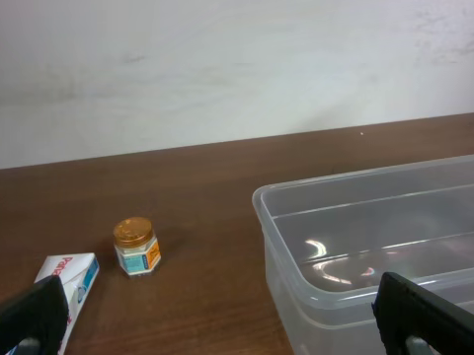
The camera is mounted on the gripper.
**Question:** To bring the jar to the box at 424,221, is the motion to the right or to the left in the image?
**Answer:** Right

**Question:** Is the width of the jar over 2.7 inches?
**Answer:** No

